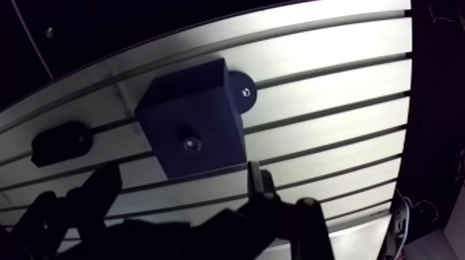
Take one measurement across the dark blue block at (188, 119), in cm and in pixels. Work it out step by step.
True size: about 9.5 cm
Endpoints: (175, 72), (204, 171)
Size in pixels = sqrt((204 - 175)^2 + (171 - 72)^2) = 103 px
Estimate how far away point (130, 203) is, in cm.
35.9
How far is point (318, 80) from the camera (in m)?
0.26
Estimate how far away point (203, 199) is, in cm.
35.4
